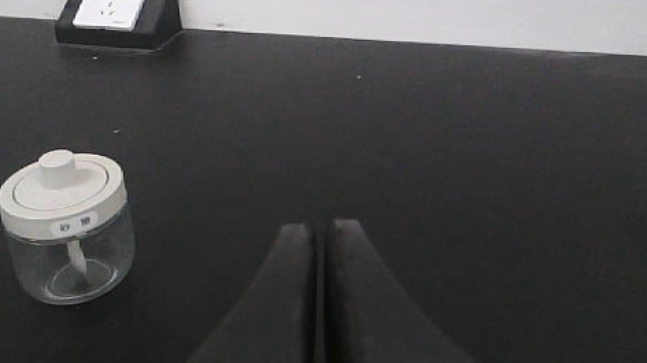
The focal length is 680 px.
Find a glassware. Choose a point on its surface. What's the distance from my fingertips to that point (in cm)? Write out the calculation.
Where the fingertips would meet: pixel (314, 270), depth ≈ 12.0 cm
Glassware: pixel (65, 228), depth ≈ 43.4 cm
Ahead = object depth - fingertip depth = 43.4 - 12.0 = 31.4 cm
Right of the fingertips ≈ -15.8 cm
Down from the fingertips ≈ 5.1 cm
Distance = √(ahead² + right² + down²) = √(31.4² + (-15.8)² + 5.1²) = 35.5 cm
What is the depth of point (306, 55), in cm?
86.6
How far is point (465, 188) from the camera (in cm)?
58.9
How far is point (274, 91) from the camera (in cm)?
77.3
